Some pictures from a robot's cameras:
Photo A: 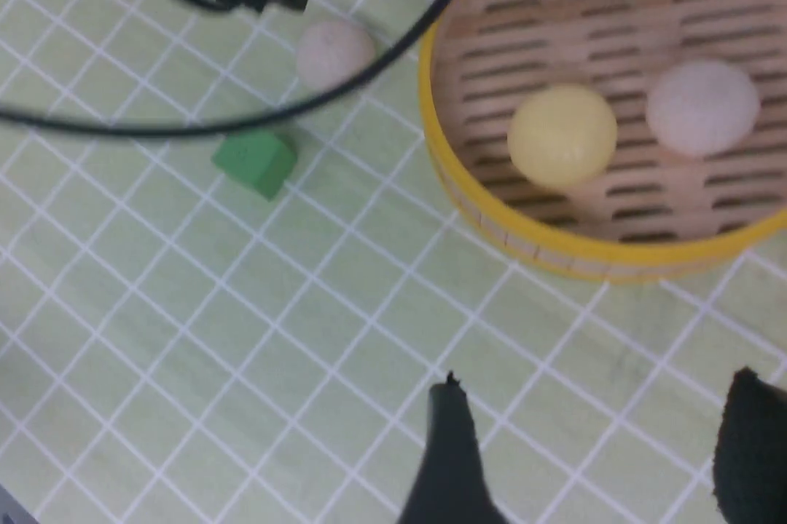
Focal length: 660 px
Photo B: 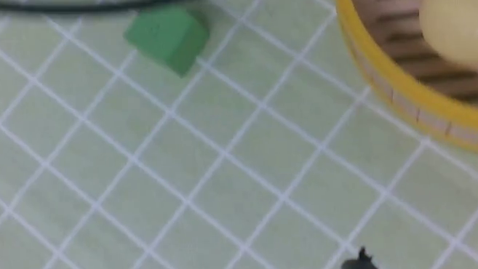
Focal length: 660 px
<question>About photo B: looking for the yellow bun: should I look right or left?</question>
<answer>Right.</answer>
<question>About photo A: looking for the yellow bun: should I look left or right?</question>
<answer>Right.</answer>
